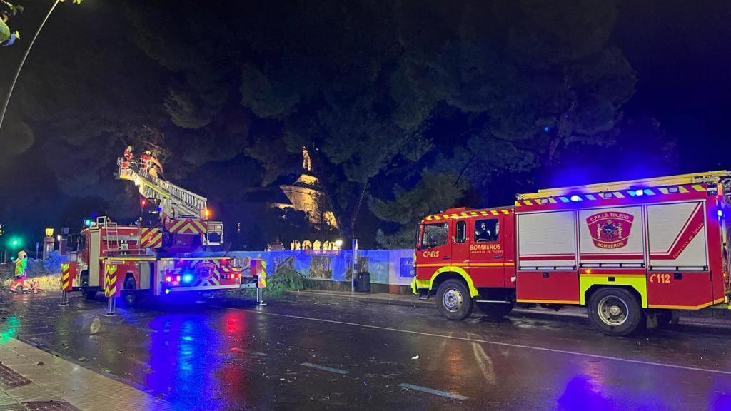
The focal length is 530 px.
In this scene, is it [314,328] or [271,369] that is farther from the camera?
[314,328]

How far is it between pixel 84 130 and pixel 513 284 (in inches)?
1125

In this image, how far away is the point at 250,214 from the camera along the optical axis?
1751 inches

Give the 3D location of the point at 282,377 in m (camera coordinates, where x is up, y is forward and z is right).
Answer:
(-2.33, 7.23, -1.13)

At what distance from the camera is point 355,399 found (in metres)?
6.17

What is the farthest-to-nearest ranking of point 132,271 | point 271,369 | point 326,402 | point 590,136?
point 590,136 → point 132,271 → point 271,369 → point 326,402

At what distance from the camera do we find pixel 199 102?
26.7 meters

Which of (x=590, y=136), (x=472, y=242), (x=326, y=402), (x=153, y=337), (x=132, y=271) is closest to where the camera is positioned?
(x=326, y=402)

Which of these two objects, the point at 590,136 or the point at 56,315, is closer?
the point at 56,315

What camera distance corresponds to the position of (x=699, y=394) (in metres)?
6.28

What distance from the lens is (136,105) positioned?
2994 cm

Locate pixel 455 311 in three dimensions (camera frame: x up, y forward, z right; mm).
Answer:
(-2624, 13219, 2235)

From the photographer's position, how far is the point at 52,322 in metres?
13.2

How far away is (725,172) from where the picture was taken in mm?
10219

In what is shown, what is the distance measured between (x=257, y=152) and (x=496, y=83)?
45.8 ft

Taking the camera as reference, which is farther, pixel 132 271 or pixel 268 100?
pixel 268 100

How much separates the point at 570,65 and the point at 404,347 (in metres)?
15.7

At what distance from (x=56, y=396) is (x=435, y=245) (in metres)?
9.66

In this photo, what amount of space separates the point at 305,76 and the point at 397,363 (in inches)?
786

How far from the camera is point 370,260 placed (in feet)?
72.2

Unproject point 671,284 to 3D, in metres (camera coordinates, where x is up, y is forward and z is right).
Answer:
(-1.52, 10.28, 5.89)

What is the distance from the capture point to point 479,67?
21375 millimetres

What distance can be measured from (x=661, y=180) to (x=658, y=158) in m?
14.6
